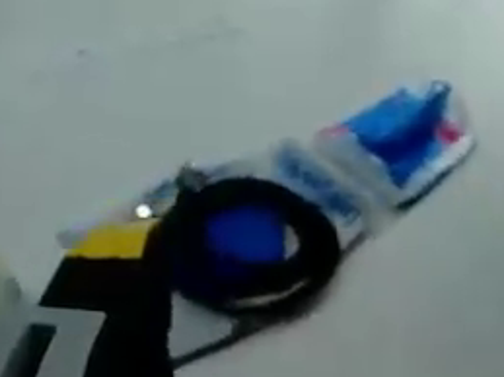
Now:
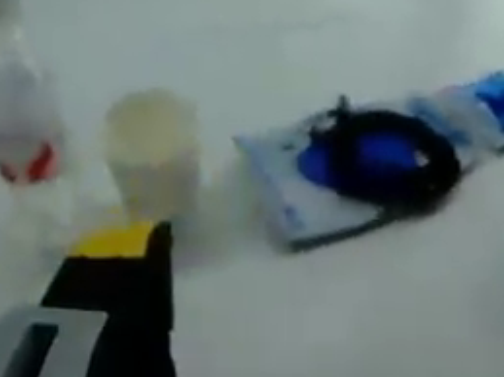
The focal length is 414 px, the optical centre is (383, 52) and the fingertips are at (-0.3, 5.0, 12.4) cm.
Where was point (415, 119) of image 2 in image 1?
[280, 186]
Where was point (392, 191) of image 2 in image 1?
[250, 295]
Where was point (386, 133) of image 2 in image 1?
[244, 209]
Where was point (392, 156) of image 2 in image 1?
[251, 244]
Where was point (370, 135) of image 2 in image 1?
[224, 215]
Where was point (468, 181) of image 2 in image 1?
[359, 253]
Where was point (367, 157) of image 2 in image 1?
[219, 251]
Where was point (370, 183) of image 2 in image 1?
[225, 287]
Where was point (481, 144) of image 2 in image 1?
[376, 203]
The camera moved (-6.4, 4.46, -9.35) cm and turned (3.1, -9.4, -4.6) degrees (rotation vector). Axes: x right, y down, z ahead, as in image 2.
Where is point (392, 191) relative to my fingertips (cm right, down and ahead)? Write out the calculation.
Same point in image 1: (250, 295)
Lens distortion: too large to triangulate
Estimated depth: about 29.7 cm
Right of the camera: about 0.7 cm
Down from the camera: about 10.4 cm
From the fingertips = (right, down, depth) - fingertips = (0.7, 10.4, 29.7) - (-0.3, 5.0, 12.4) = (1.0, 5.4, 17.3) cm
Would the fingertips close on that exact spot? no
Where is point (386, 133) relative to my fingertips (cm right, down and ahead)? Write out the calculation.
Same point in image 1: (244, 209)
Lens distortion: too large to triangulate
Estimated depth: about 36.7 cm
Right of the camera = (x - centre x) * depth / focal length = (386 - 383) * 36.7 / 414 = 0.3 cm
Down from the camera = (y - centre y) * depth / focal length = (133 - 52) * 36.7 / 414 = 7.2 cm
From the fingertips = (right, down, depth) - fingertips = (0.3, 7.2, 36.7) - (-0.3, 5.0, 12.4) = (0.6, 2.2, 24.3) cm
Would the fingertips close on that exact spot? no
